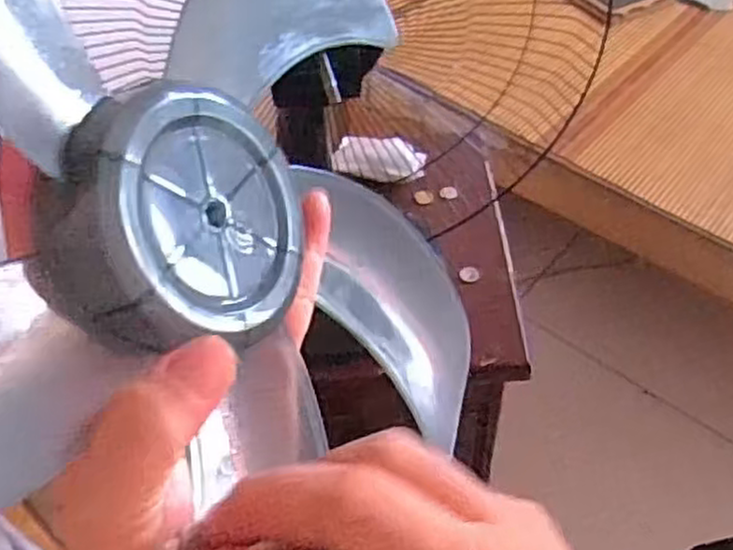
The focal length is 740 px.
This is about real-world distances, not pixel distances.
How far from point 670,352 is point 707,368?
0.064m

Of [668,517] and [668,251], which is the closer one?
[668,251]

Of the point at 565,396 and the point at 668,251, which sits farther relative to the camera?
the point at 565,396

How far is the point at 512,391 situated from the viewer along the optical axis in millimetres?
1381

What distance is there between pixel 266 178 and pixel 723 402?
3.643ft

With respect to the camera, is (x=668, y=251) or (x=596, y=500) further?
(x=596, y=500)

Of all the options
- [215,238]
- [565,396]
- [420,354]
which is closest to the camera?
[215,238]

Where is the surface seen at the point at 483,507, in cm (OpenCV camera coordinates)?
(3.1, 6.1, 19.8)

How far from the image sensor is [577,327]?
1.308 meters

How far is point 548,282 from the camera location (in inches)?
52.25

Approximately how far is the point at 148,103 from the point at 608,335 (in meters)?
1.176

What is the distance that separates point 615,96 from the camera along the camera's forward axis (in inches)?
43.06

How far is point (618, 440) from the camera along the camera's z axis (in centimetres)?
130.8

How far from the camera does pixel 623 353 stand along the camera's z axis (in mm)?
1270

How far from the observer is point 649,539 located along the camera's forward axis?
1.313 m

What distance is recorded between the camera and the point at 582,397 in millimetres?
1330

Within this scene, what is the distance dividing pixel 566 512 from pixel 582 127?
75.5 cm

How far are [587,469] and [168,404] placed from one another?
1.289 meters

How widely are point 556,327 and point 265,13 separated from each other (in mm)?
1133

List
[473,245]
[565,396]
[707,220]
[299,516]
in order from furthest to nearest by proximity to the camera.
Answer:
[565,396] > [707,220] > [473,245] > [299,516]

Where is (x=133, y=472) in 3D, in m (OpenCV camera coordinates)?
(-0.056, 0.047, 0.192)

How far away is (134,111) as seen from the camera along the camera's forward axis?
0.215m

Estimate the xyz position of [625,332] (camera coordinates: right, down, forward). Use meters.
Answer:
(0.450, 0.100, 1.259)
